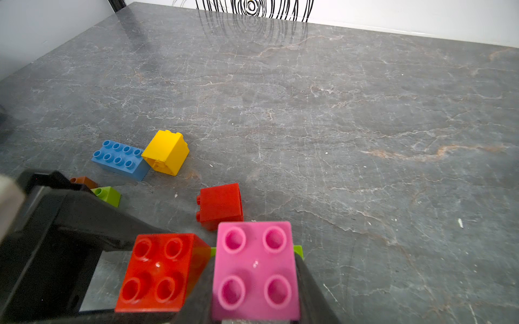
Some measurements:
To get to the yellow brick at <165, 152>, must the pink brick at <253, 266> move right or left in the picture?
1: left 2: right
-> 1: left
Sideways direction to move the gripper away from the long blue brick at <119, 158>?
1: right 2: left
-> 1: right
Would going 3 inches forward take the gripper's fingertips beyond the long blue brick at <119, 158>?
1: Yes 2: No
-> 2: No
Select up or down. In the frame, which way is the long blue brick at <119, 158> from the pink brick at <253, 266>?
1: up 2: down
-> 1: up
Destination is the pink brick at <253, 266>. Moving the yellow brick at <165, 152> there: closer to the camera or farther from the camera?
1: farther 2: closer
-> 2: closer
